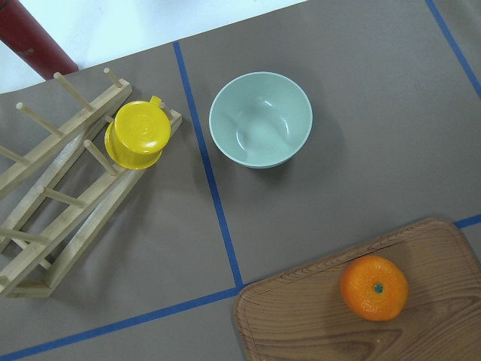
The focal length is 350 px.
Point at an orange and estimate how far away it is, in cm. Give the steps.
Pixel: (374, 289)
Opposite edges: (353, 310), (396, 267)
Span in pixels = √((396 - 353)² + (310 - 267)²) = 61 px
Real span ≈ 6.6 cm
Distance = focal length × real span / span in pixels = 350 × 6.6 / 61 = 37.9 cm
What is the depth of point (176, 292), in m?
0.451
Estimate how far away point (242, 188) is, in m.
0.484
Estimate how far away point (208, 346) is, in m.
0.427
